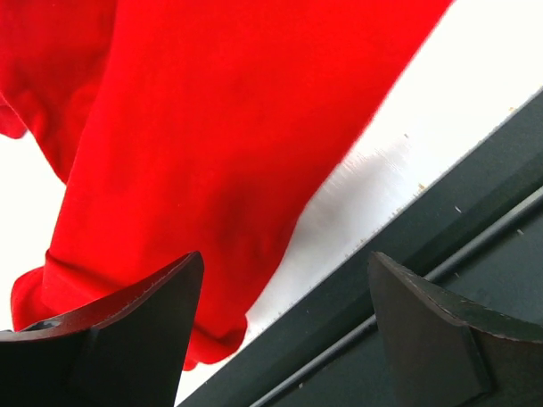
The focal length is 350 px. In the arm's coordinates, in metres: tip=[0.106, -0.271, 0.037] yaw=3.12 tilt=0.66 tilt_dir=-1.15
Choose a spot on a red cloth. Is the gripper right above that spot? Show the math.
Red cloth: pixel (191, 120)
Going straight down, the gripper lands at: (303, 236)
Gap right in the image ≈ -0.040 m
Gap up in the image ≈ 0.057 m
Image right, in the arm's axes = (cos(yaw), sin(yaw)) = (cos(3.12), sin(3.12)) = (-1.000, 0.022)
Image up, in the arm's axes = (-sin(yaw), cos(yaw)) = (-0.022, -1.000)
Move = gap right × image right + gap up × image up = -0.040 × (-1.000, 0.022) + 0.057 × (-0.022, -1.000) = (0.039, -0.058) m
Target = tip + move = (0.106, -0.271) + (0.039, -0.058) = (0.145, -0.329) m
Length of the move = √(0.039² + (-0.058)²) = 0.070 m
Lined up (within 0.02 m)? 0.070 ≥ 0.02, so no
